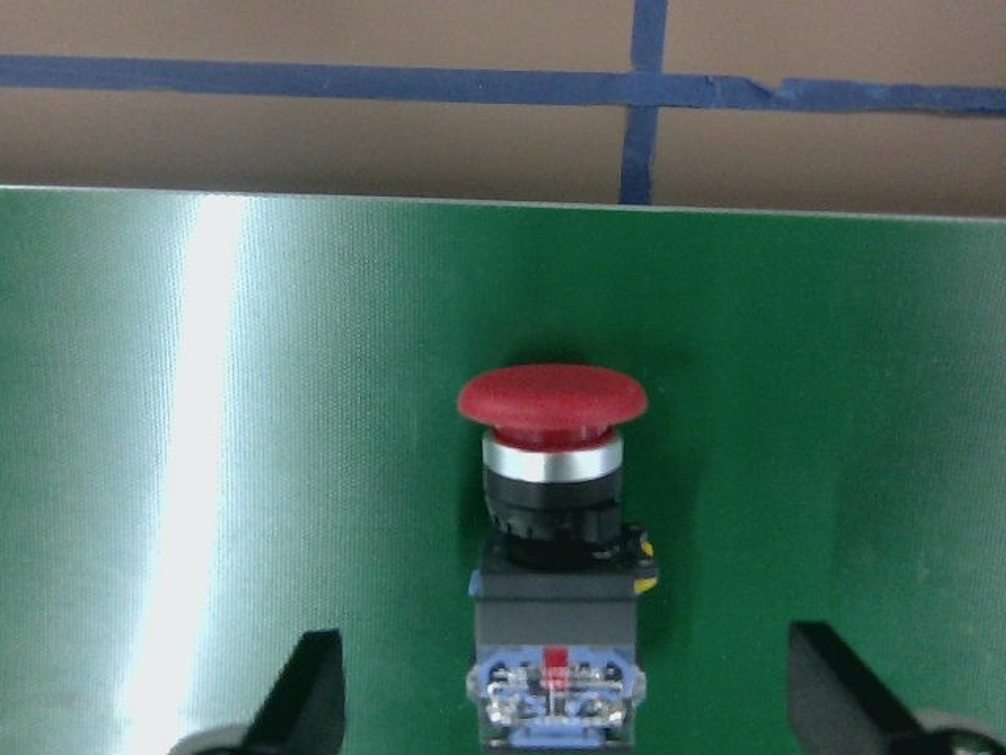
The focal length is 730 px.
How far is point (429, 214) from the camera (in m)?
0.170
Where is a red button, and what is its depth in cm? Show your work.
Position in the image: (560, 408)
Opposite edges: (459, 407), (645, 407)
Size in the image = 645 - 459 = 186 px
Real size ≈ 4.0 cm
Distance from the camera = focal length · real size / size in the image = 730 · 4.0 / 186 = 15.7 cm
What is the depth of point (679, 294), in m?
0.169
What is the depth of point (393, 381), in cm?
17.7
